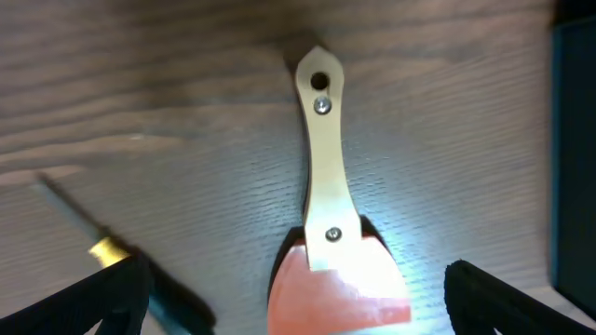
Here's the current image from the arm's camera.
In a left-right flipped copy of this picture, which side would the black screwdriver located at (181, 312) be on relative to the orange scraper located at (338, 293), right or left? Right
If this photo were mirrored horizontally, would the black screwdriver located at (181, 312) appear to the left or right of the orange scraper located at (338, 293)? Right
